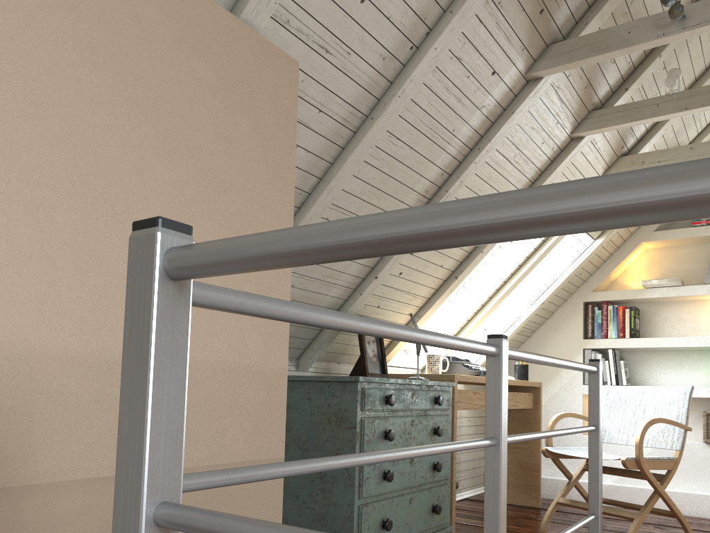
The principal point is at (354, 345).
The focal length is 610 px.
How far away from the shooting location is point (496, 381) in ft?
3.73

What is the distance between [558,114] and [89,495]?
233 cm

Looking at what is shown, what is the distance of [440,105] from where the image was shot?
2083mm

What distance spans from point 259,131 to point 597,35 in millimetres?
1357

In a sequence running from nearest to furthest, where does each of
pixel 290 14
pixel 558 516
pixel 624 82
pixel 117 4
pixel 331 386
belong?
pixel 117 4 → pixel 290 14 → pixel 331 386 → pixel 624 82 → pixel 558 516

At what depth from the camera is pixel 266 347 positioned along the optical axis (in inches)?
56.6

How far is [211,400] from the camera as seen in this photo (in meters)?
1.29

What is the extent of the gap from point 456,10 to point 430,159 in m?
0.57

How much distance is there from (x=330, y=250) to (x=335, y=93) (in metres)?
1.60

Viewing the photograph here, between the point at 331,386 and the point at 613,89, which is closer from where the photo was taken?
the point at 331,386

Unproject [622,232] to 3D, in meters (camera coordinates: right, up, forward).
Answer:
(1.76, 0.75, 4.01)

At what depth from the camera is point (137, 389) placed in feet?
1.34

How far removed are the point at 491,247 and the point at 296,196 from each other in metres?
1.31

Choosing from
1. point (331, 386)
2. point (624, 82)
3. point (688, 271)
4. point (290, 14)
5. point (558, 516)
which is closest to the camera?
point (290, 14)

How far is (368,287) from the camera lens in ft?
8.55

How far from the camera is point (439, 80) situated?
199cm

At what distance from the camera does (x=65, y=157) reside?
1035 millimetres

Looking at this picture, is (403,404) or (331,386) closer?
(331,386)

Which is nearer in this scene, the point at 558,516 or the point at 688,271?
the point at 558,516

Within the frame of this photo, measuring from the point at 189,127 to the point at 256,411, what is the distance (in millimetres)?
630

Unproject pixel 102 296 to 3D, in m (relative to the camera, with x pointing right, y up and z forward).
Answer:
(-0.45, 0.09, 1.09)

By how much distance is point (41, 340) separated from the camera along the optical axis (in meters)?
0.99

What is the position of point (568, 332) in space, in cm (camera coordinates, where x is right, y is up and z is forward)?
(153, 10, 436)
